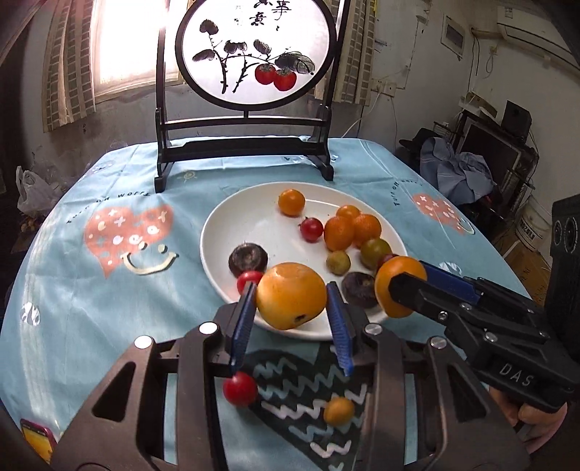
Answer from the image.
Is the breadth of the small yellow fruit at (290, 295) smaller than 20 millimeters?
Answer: nope
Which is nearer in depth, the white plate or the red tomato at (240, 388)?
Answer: the red tomato
